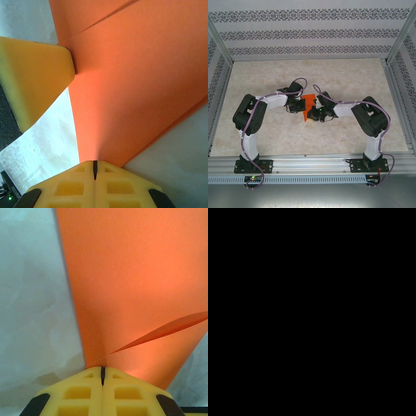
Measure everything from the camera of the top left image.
[request] Please report the distance between the lens and the spot at pixel x=90, y=98. Use millimeters.
[reply] 85
[request] The spot at pixel x=53, y=139 and the spot at pixel x=49, y=36: which of them is farther from the lens?
[reply] spot at pixel x=53, y=139
[request] distance camera the spot at pixel x=133, y=160
Use millimeters.
[reply] 77
